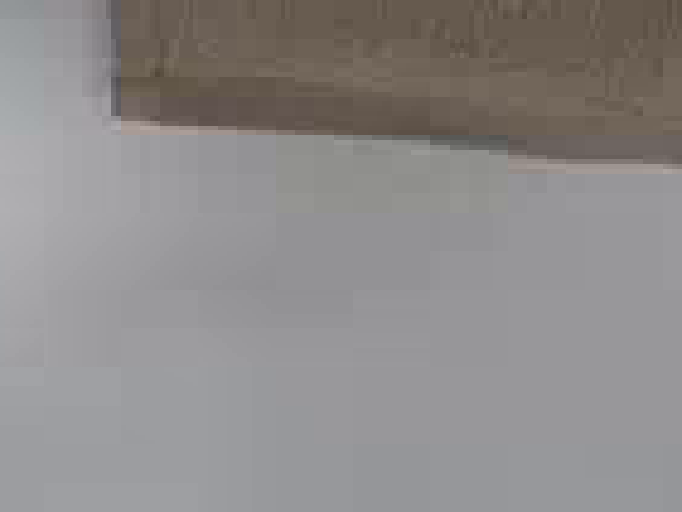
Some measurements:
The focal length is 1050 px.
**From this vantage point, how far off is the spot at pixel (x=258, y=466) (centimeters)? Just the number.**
37.1

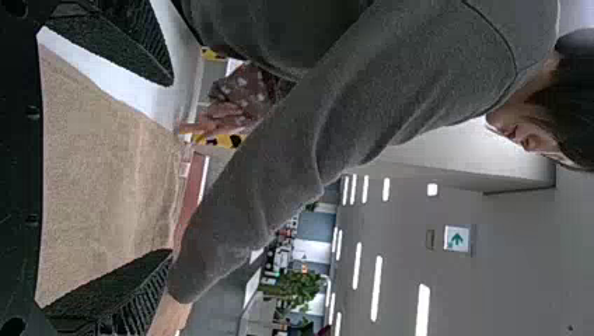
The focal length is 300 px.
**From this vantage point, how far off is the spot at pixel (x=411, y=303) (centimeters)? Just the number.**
431.5

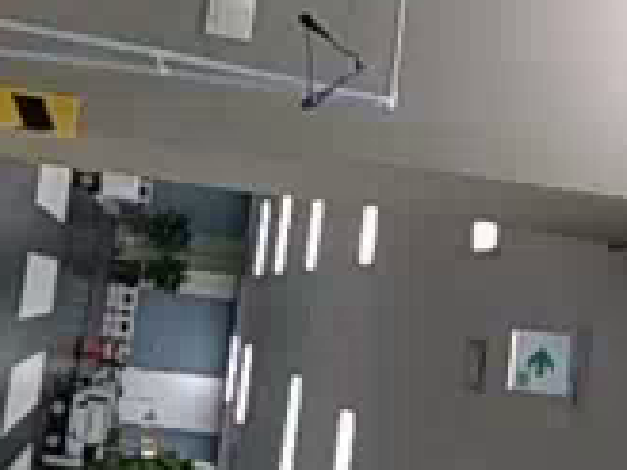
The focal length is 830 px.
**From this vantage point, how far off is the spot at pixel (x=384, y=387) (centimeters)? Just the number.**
584.7

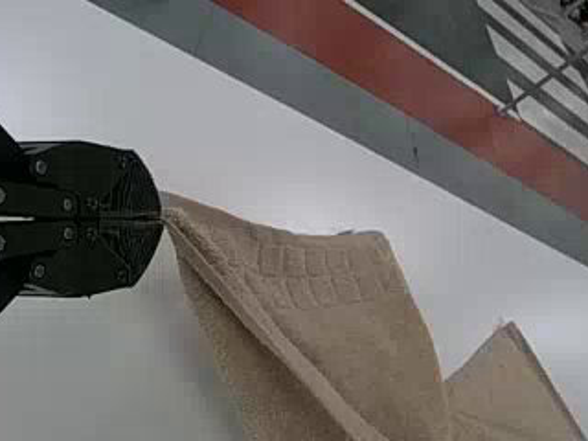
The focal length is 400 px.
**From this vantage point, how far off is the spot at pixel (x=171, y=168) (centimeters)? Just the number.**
34.4

